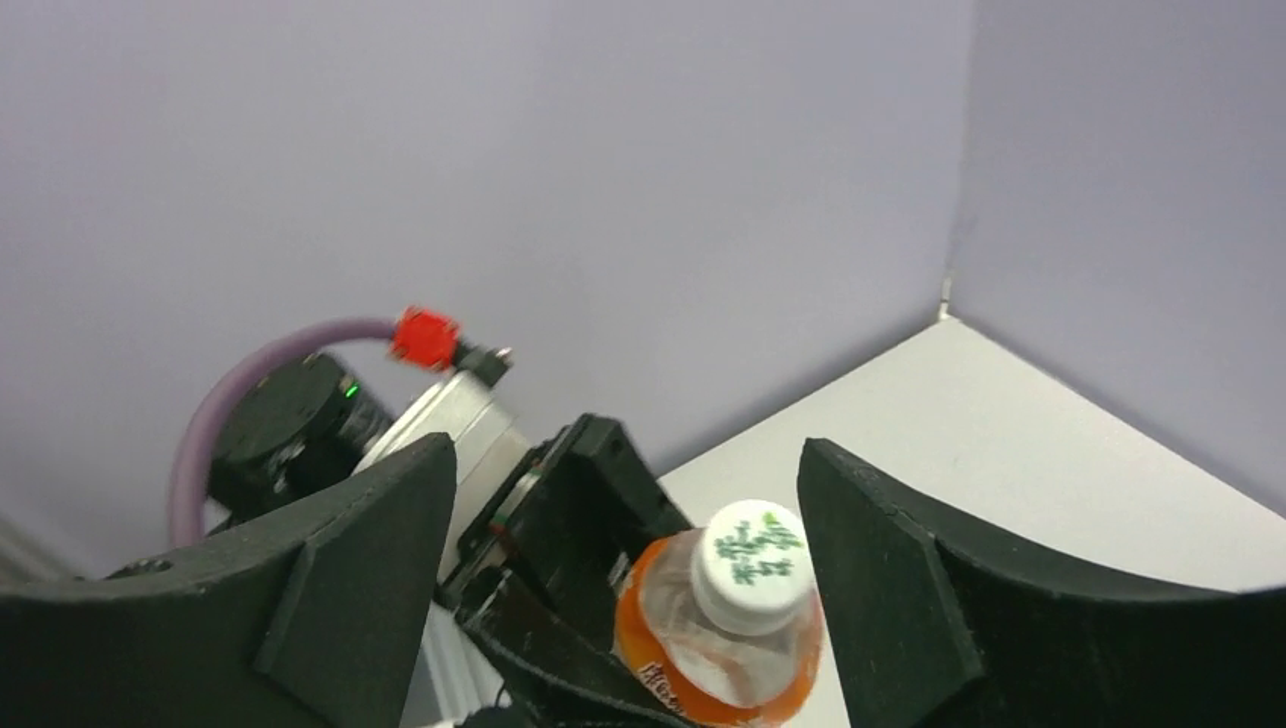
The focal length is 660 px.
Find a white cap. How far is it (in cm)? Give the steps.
Pixel: (752, 561)
Endpoints: (752, 501), (752, 636)
Size in the image = 636 - 501 = 135 px
True size ≈ 3.4 cm
Depth = focal length · true size / size in the image = 660 · 3.4 / 135 = 16.6 cm
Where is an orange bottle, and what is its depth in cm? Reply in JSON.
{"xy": [721, 628], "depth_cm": 17.3}
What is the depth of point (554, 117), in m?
0.55
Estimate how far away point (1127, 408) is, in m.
0.76
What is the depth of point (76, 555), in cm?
56.3
